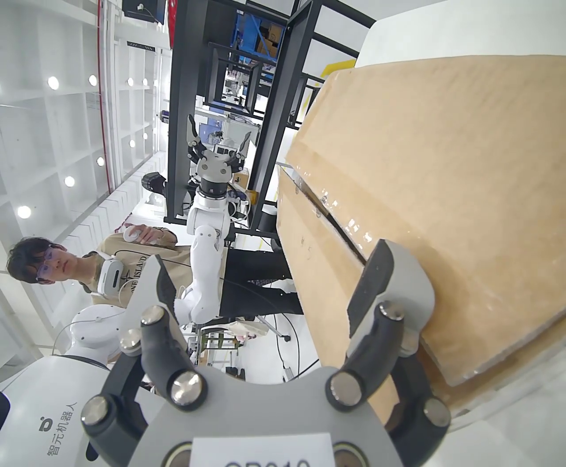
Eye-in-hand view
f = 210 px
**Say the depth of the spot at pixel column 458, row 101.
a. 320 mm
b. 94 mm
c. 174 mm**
b

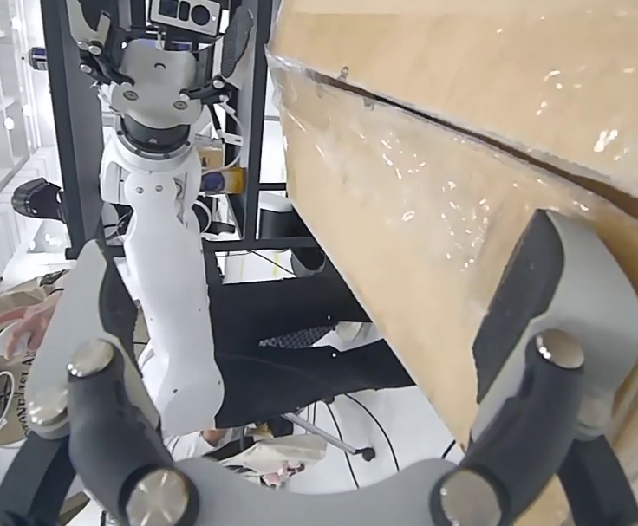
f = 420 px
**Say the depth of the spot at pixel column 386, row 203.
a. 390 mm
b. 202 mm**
b

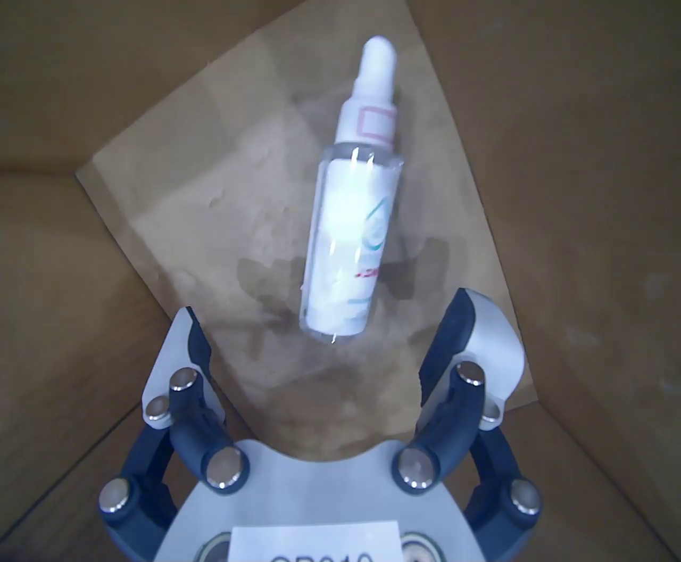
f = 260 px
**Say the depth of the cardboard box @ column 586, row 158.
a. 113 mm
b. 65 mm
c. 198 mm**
b

